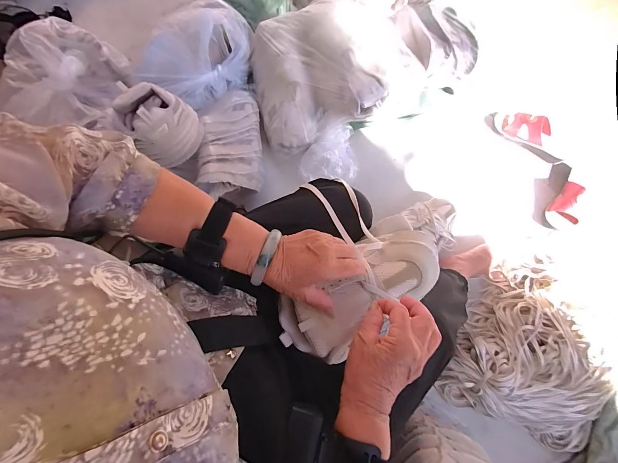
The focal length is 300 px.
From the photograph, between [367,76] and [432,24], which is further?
[432,24]

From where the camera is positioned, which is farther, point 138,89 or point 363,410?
point 138,89

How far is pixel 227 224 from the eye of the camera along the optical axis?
311 mm

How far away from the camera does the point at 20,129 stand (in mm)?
211

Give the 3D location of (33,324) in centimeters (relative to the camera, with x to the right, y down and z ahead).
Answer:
(-13.4, 4.5, 14.7)

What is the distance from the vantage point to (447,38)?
85.1 cm

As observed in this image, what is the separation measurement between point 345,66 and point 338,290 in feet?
2.137

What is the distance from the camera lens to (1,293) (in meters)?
0.141

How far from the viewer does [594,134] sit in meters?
0.998

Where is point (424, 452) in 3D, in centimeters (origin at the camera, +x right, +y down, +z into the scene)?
(17.5, 33.5, 45.8)

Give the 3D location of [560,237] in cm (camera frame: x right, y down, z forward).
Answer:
(69.1, 1.6, 83.1)

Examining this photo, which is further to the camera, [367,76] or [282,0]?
[282,0]

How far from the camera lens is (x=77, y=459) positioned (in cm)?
14.2

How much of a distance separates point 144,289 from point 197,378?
7.0 centimetres

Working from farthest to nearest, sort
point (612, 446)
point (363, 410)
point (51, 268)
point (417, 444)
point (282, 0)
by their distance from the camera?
point (282, 0) > point (612, 446) > point (417, 444) > point (363, 410) > point (51, 268)

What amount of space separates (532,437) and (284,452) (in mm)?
729

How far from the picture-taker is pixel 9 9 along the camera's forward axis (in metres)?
1.114

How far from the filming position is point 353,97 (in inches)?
30.82

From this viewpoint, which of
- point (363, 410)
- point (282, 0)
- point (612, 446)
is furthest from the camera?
point (282, 0)

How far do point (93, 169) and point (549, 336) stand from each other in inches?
35.47

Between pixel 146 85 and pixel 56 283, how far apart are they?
0.544 meters

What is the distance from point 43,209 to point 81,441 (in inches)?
5.83

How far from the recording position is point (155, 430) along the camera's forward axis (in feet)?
0.548
